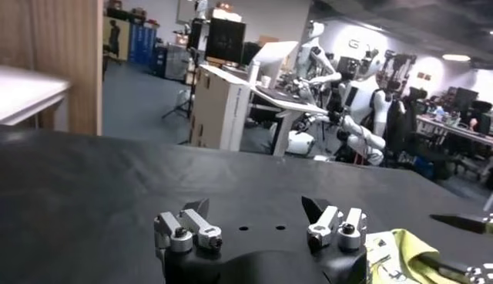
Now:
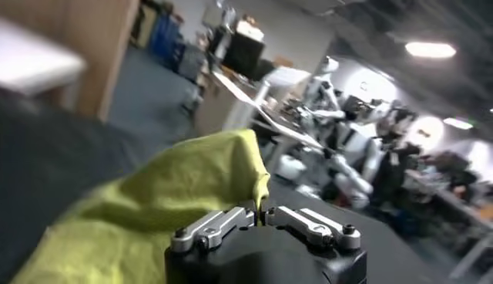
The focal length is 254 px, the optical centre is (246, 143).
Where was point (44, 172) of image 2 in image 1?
[125, 220]
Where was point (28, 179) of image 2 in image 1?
[116, 231]
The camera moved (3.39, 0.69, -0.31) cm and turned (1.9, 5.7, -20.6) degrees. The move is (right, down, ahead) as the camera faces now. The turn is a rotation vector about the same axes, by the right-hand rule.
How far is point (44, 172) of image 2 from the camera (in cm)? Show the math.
Match in image 1: (125, 220)
Lens distortion: small
Corrected for the turn = (125, 220) rotated by (-1.9, -5.7, 20.6) degrees = (69, 178)
Parallax in x = 69 - 44 = 25 px
Pixels from centre = 69 - 246 = -177 px
Depth = (focal length × move right - pixels from centre × move ahead) / parallax = (254 × 3.39 - (-177) × (-0.31)) / 25 = (861.06 - 54.87) / 25 = 806.19 / 25 = 32.2 cm
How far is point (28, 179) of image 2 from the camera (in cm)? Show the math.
Match in image 1: (116, 231)
Lens distortion: small
Corrected for the turn = (116, 231) rotated by (-1.9, -5.7, 20.6) degrees = (55, 186)
Parallax in x = 55 - 28 = 27 px
Pixels from centre = 55 - 246 = -191 px
Depth = (focal length × move right - pixels from centre × move ahead) / parallax = (254 × 3.39 - (-191) × (-0.31)) / 27 = (861.06 - 59.21) / 27 = 801.85 / 27 = 29.7 cm
